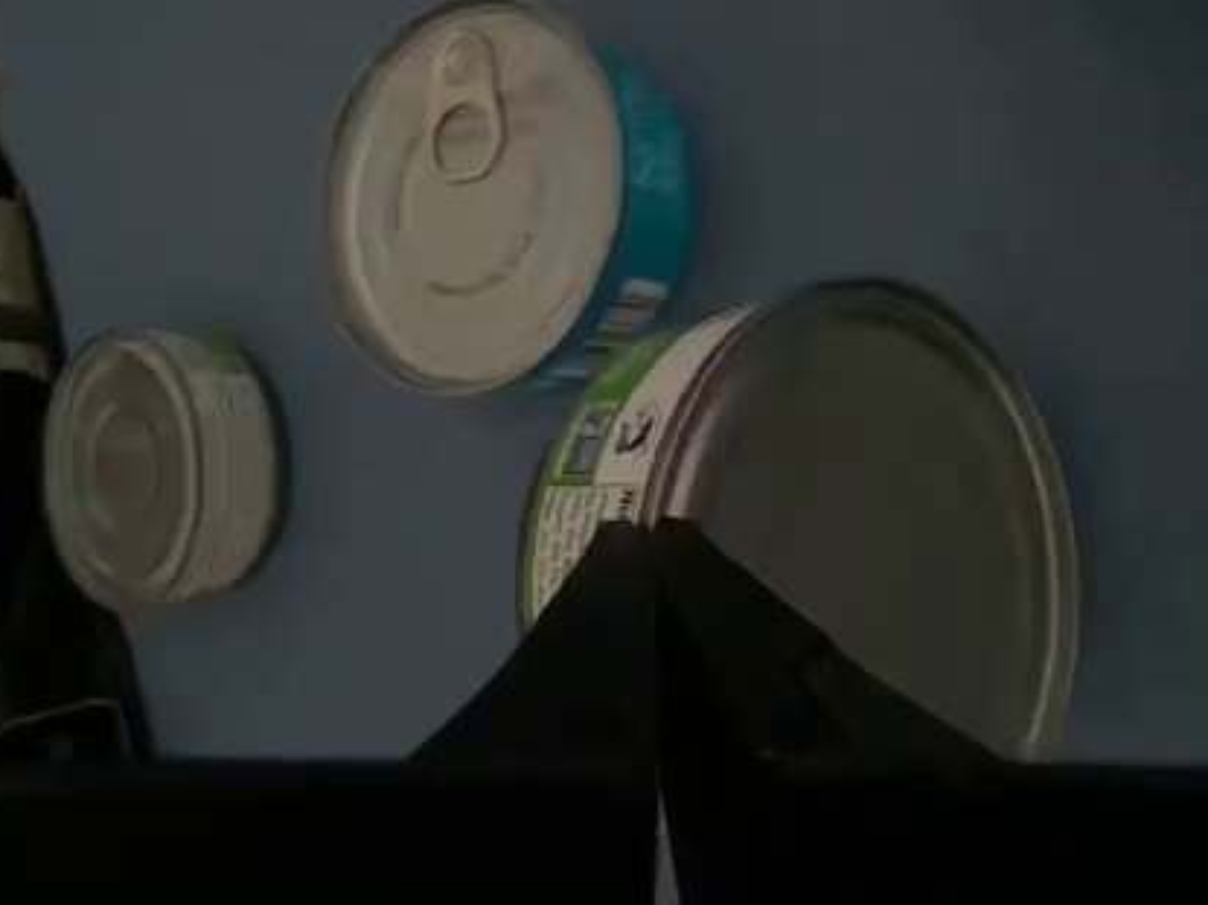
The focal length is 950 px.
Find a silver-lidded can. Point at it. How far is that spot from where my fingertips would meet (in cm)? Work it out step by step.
Where the fingertips would meet: at (635, 547), depth: about 10.9 cm
Silver-lidded can: at (161, 467), depth: about 27.2 cm
Ahead = object depth - fingertip depth = 27.2 - 10.9 = 16.3 cm
Right of the fingertips: about -12.1 cm
Down from the fingertips: about 0.5 cm
Total distance = sqrt(ahead^2 + right^2 + down^2) = sqrt(16.3^2 + (-12.1)^2 + 0.5^2) = 20.3 cm
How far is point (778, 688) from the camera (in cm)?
6.5
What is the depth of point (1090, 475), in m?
0.161
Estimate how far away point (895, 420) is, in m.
0.133
